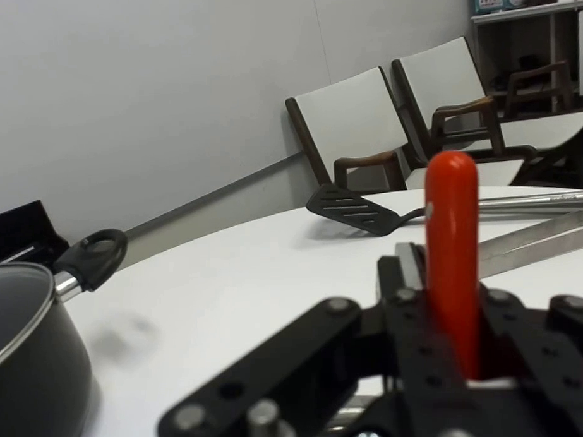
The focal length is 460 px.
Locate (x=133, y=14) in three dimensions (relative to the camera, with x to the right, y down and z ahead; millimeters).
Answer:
(-415, -540, 1271)

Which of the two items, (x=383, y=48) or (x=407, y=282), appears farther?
(x=383, y=48)

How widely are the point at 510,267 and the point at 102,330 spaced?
1.390 ft

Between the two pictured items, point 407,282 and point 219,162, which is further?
point 219,162

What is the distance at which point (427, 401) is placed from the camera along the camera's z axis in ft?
0.263

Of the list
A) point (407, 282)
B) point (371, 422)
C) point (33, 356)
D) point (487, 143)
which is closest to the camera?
point (371, 422)

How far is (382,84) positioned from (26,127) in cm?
124.2

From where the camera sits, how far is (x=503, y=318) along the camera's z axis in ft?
0.368

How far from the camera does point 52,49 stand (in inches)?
45.76

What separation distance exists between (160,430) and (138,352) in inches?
15.92

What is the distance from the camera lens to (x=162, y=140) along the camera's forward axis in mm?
1379

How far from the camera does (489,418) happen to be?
7.4 centimetres

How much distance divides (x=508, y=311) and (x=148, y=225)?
1369 mm

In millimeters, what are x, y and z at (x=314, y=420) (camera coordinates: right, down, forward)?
(5, 46, 104)

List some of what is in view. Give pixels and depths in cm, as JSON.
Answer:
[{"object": "red handle", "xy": [451, 246], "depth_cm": 11.4}]

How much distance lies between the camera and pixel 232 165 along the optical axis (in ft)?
5.070

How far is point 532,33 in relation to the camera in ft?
7.836

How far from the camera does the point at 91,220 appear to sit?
1285 millimetres
